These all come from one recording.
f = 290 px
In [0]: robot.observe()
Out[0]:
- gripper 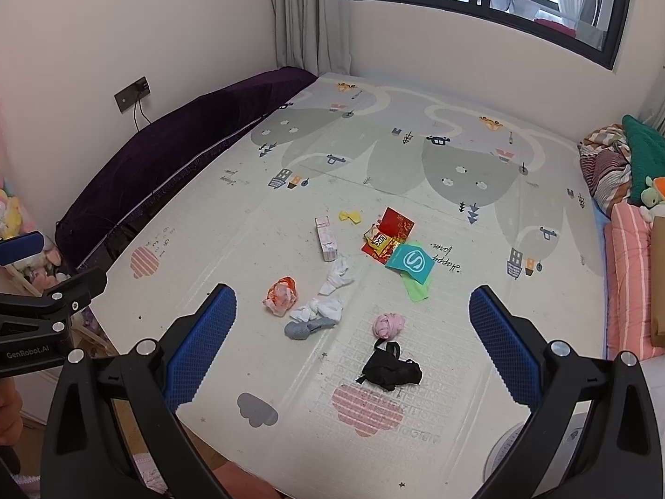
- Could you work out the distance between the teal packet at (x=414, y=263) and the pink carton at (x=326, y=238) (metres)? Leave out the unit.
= 0.243
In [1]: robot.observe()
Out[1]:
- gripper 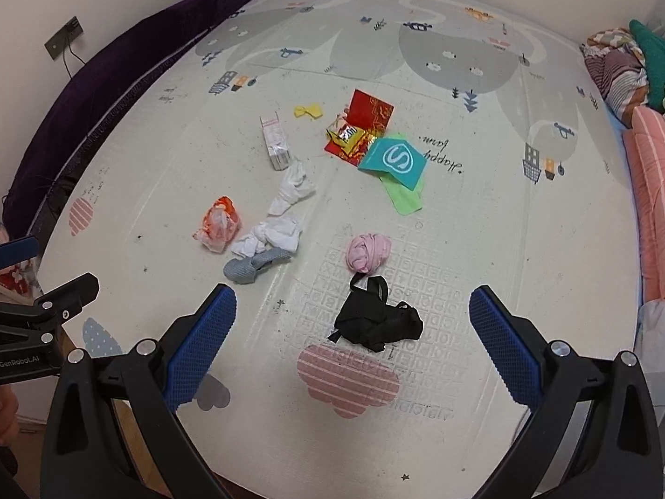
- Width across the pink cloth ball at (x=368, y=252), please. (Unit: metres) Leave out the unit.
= 0.067
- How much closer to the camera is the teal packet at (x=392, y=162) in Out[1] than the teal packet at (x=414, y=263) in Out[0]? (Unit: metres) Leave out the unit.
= 0.211
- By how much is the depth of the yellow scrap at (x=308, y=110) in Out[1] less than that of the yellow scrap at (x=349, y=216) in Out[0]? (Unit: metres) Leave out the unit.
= 0.249
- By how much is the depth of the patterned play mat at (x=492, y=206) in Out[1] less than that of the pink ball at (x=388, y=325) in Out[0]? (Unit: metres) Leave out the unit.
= 0.103
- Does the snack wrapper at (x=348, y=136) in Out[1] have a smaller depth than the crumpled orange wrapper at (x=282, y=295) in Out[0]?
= yes
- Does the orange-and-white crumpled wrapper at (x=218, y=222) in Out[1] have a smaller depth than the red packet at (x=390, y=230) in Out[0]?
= yes
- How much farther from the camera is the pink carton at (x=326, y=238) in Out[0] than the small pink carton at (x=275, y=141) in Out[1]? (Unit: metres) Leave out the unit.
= 0.236
